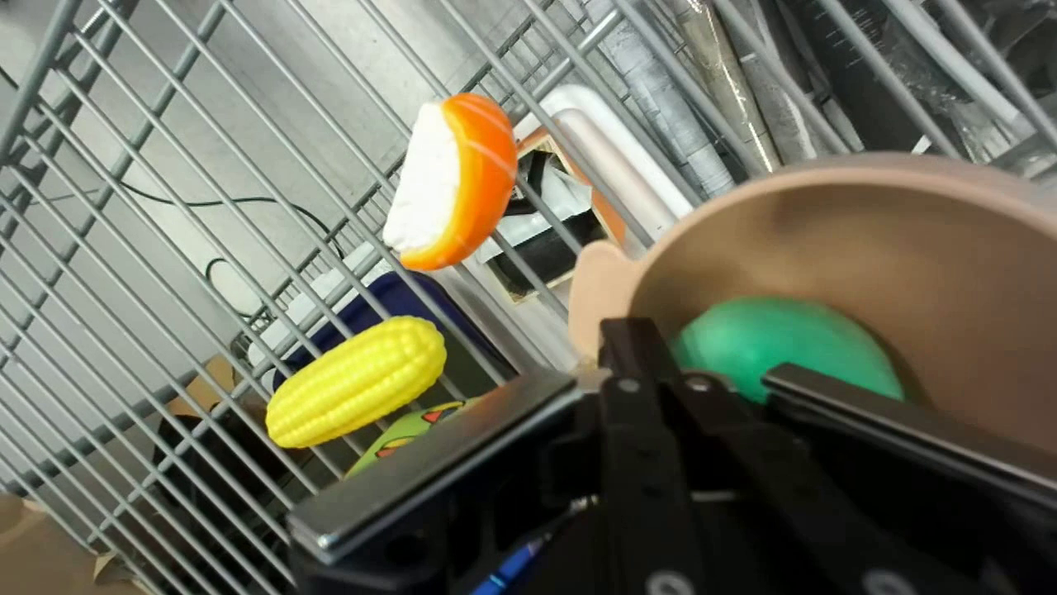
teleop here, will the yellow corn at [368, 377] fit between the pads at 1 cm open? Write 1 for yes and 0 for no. 0
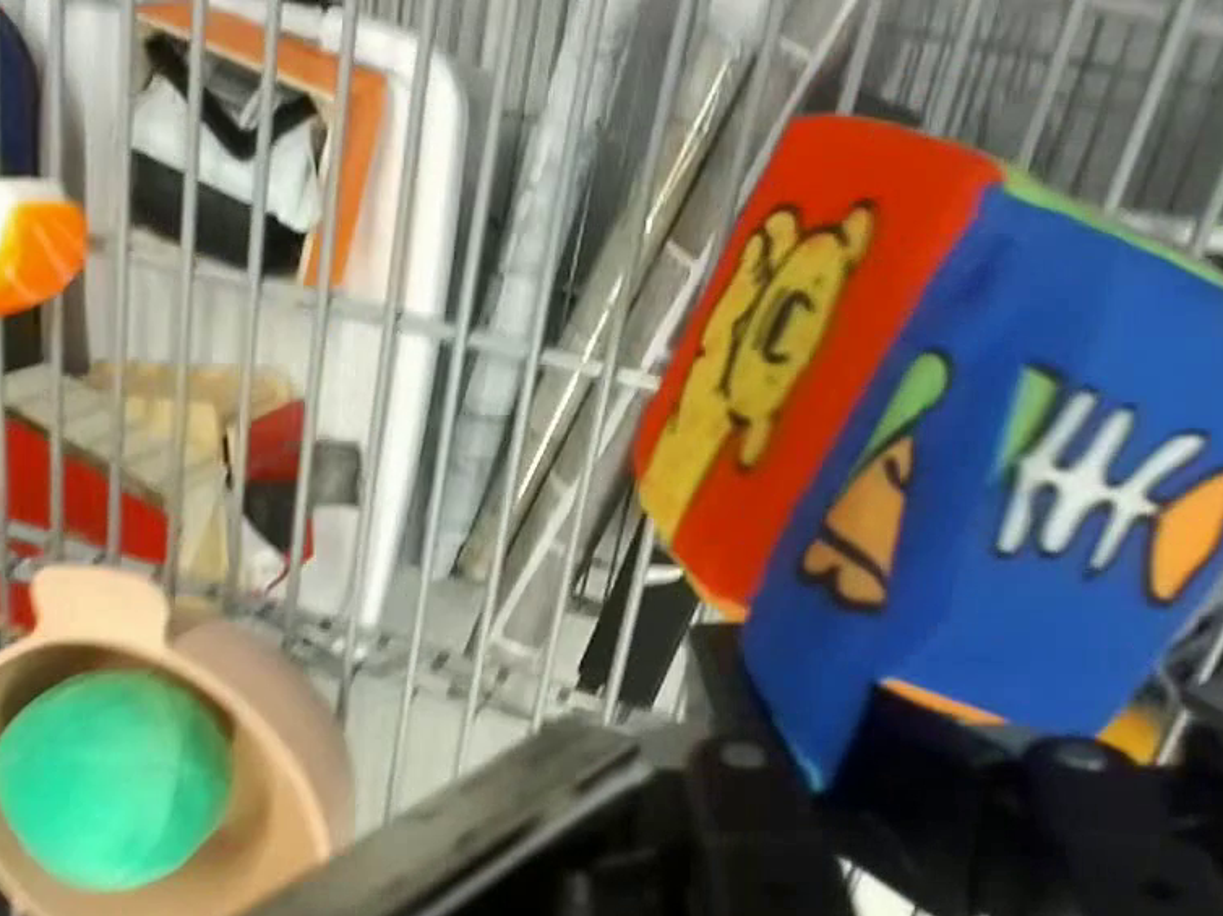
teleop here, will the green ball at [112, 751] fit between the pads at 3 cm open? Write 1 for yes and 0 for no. 0
